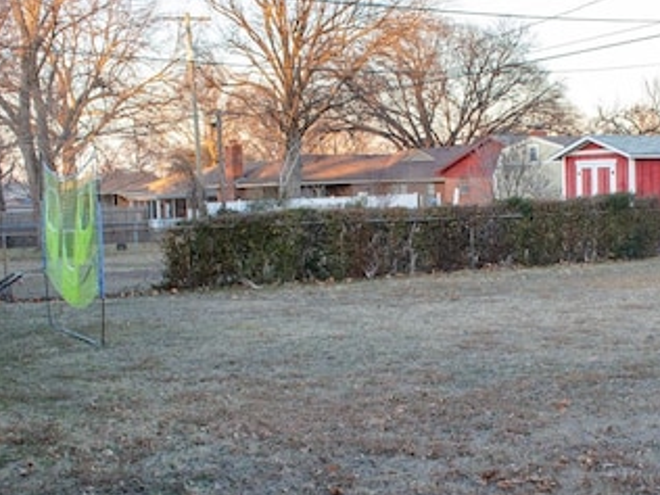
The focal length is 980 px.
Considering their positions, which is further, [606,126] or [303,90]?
[606,126]

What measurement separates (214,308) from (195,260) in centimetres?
340

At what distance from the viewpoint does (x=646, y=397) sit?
6956 mm

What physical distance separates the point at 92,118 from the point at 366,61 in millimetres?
11512

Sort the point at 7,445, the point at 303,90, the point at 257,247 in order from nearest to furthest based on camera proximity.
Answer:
1. the point at 7,445
2. the point at 257,247
3. the point at 303,90

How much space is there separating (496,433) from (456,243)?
13956mm

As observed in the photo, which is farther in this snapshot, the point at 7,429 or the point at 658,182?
the point at 658,182

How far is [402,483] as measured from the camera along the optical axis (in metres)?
5.13

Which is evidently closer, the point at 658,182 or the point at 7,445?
the point at 7,445

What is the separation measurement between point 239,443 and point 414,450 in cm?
110

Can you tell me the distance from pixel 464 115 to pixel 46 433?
47.4m

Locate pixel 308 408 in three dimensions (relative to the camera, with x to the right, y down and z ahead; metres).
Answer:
(-0.16, 1.16, 7.10)

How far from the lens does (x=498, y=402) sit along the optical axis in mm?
7100

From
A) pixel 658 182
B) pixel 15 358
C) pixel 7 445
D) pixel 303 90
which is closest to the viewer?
pixel 7 445

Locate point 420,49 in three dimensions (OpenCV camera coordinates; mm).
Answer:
(3905, -8424, 42287)

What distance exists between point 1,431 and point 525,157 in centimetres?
3214

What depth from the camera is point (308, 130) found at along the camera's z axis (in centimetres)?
4275

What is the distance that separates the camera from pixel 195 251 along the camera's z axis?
1748cm

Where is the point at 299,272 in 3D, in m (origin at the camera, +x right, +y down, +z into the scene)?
(-0.54, 0.47, 18.27)

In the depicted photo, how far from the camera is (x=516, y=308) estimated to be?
13.0 meters

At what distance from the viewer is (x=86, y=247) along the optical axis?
11292 millimetres

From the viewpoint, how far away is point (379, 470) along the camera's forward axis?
5.39 metres

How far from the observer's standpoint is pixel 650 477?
501 centimetres
